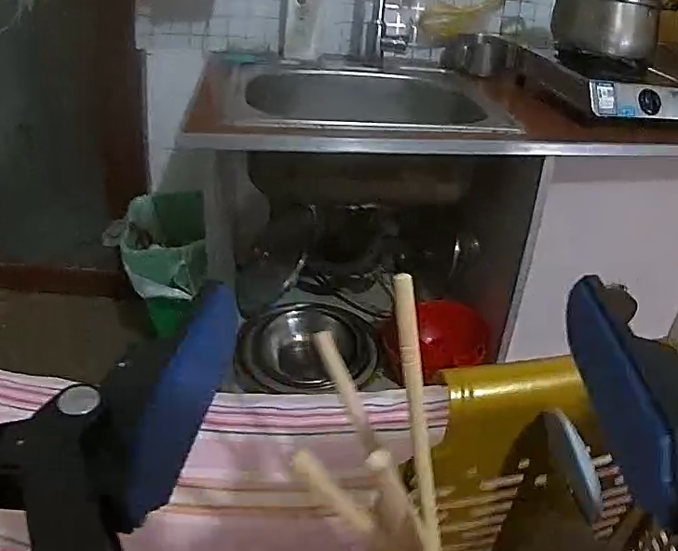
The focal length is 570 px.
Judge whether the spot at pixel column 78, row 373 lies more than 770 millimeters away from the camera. Yes.
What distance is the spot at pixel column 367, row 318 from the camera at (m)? The z-distance from the camera to the spot at pixel column 367, row 318 is 1.31 meters.
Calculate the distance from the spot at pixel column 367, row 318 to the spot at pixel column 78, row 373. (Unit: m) A straight line from the spot at pixel column 367, row 318 to the spot at pixel column 78, row 373 would be 0.76 meters long.
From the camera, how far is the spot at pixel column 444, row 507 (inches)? The estimated depth of the spot at pixel column 444, row 507 from the camera is 9 inches.
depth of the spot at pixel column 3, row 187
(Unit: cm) From where the picture was taken, the spot at pixel column 3, row 187 is about 145 centimeters away.
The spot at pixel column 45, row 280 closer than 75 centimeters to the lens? No.
